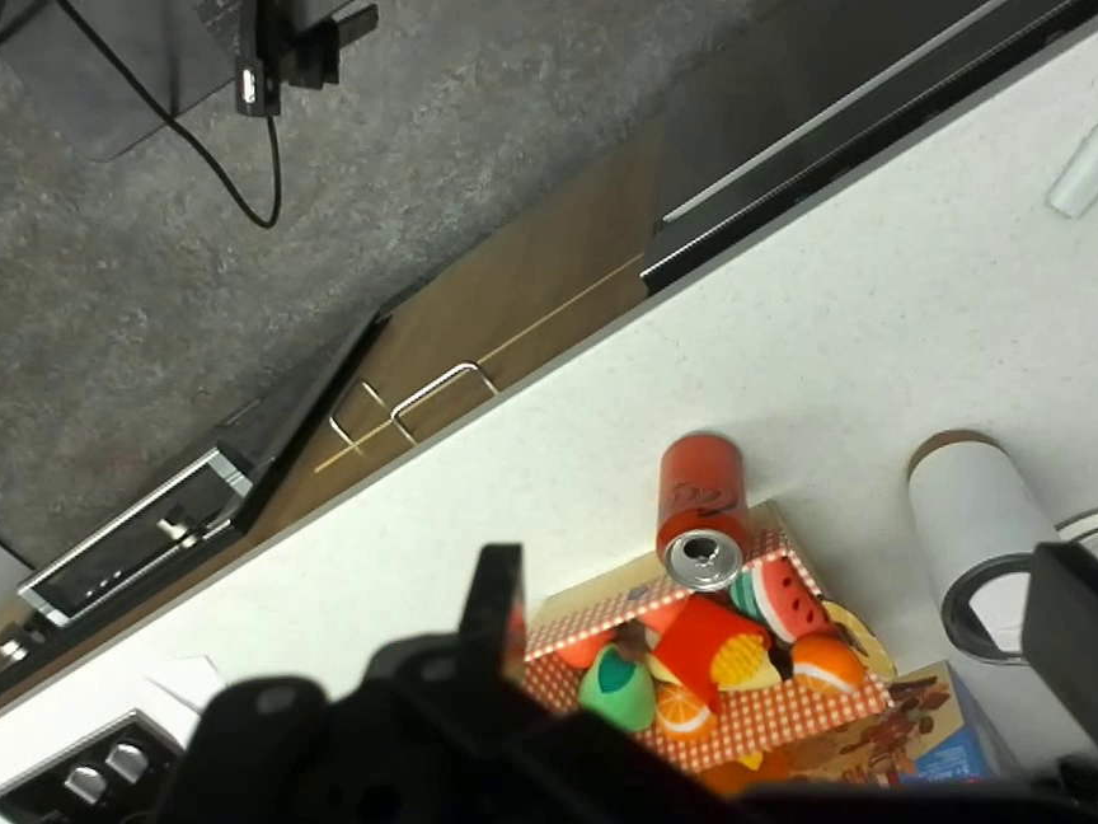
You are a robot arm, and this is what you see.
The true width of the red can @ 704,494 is 62 millimeters.
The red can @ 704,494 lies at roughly 677 millimeters from the camera.
